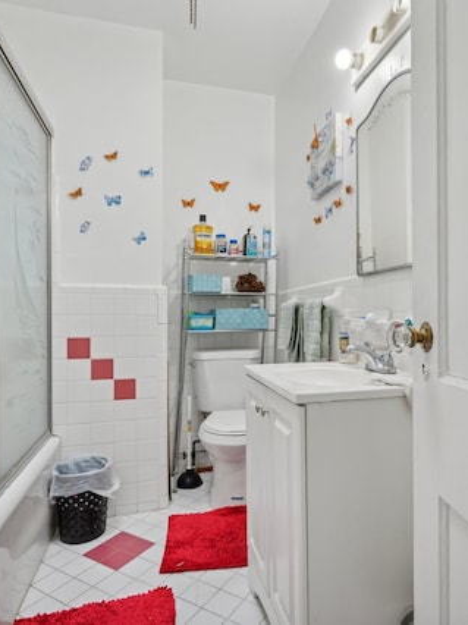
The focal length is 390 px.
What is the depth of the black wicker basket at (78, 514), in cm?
173.2
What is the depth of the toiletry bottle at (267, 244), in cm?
250.2
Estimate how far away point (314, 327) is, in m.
1.770
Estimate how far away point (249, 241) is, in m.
2.461
